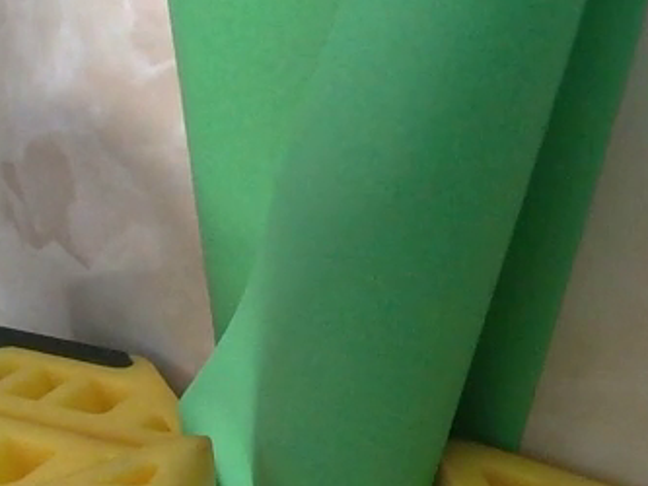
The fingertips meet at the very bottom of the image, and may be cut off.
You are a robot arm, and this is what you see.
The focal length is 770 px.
1. Say whether the paper at column 442, row 162 is less than 9 cm from the pincer tips.
Yes
